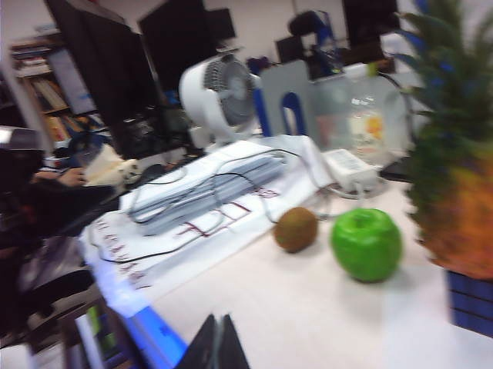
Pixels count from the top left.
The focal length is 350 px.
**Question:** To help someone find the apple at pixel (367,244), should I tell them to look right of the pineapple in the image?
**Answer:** no

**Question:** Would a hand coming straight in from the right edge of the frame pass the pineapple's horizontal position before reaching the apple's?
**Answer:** yes

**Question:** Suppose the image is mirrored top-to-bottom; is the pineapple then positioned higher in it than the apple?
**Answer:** no

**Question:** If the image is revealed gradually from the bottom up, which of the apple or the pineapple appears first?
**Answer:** the apple

